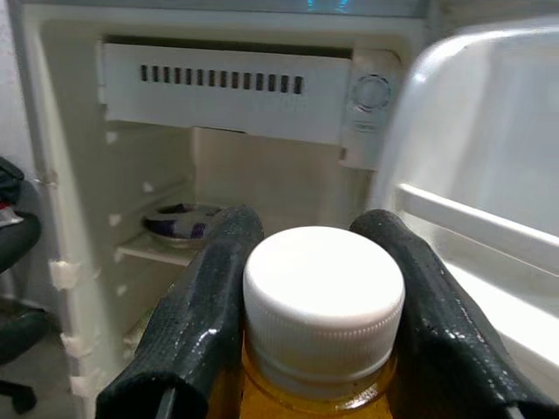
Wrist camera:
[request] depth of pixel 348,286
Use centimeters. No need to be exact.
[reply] 6
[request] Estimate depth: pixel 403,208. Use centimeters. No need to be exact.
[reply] 22
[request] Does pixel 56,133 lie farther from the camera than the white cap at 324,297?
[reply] Yes
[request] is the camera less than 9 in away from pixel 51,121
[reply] No
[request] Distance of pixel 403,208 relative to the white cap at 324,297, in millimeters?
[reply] 173
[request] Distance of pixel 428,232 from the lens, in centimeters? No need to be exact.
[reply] 21
